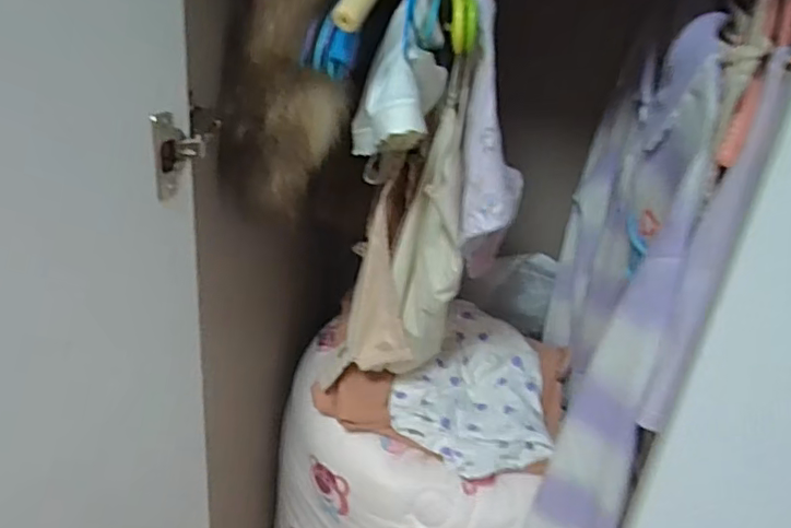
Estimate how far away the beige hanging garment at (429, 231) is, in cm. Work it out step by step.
Edges: (470, 57), (369, 372)
Physical size ~ 34.7 cm
Apparent size = sqrt((470 - 369)**2 + (372 - 57)**2) = 331 px
Focal length ~ 660 px
Distance from the camera = focal length * physical size / apparent size = 660 * 34.7 / 331 = 69.2 cm
